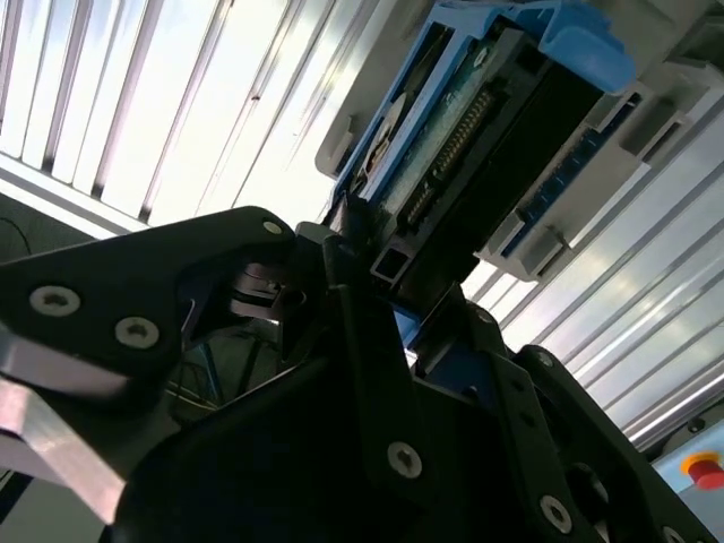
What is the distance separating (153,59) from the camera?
0.306 m

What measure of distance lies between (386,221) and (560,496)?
82mm

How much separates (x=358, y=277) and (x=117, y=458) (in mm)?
64

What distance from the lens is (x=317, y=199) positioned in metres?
0.355

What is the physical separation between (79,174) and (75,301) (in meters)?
0.343

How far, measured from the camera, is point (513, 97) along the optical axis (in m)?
0.103

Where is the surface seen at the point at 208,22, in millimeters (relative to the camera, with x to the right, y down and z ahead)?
(-100, -162, 293)

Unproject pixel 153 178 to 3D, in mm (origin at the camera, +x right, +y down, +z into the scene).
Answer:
(-164, -71, 353)

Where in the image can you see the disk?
(453, 143)

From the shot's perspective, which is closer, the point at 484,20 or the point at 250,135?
the point at 484,20

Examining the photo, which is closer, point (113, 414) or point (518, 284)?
point (113, 414)

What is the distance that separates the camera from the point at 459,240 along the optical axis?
0.120 metres

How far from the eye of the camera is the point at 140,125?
330 millimetres

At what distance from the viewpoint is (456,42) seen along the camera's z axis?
0.139 metres

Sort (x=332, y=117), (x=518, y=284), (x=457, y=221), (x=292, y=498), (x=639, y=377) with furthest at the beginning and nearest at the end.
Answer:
(x=639, y=377)
(x=518, y=284)
(x=332, y=117)
(x=457, y=221)
(x=292, y=498)

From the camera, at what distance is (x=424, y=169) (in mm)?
120

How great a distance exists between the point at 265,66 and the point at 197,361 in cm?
140.5

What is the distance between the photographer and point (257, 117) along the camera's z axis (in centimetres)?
32.5
